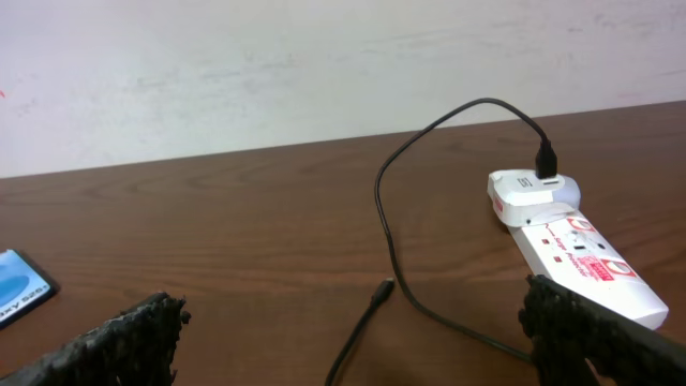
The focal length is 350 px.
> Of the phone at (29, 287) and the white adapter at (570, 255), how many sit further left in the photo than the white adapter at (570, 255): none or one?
one
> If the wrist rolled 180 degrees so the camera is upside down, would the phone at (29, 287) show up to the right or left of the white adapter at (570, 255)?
right
